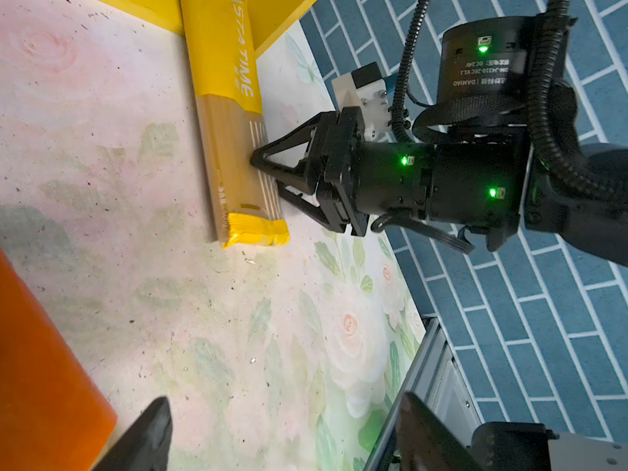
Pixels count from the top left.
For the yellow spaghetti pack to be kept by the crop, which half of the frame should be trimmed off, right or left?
Right
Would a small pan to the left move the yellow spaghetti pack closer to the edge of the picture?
No
